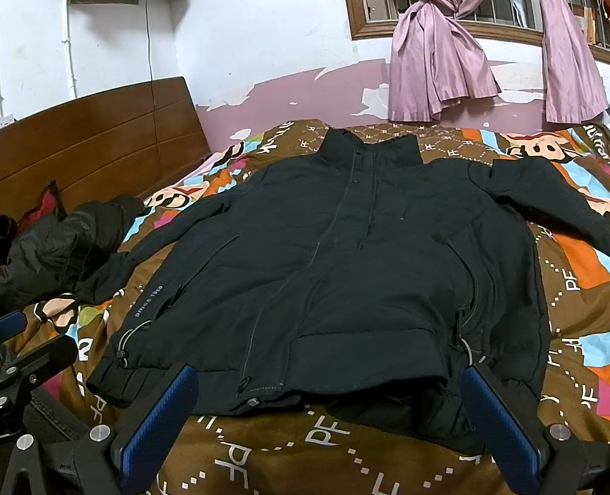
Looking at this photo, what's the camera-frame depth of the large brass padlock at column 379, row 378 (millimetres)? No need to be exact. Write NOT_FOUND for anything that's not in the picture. NOT_FOUND
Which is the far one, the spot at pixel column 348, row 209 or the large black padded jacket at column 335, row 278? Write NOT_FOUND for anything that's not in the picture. spot at pixel column 348, row 209
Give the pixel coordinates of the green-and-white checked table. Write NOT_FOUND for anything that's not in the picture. NOT_FOUND
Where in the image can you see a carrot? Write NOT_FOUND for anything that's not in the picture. NOT_FOUND
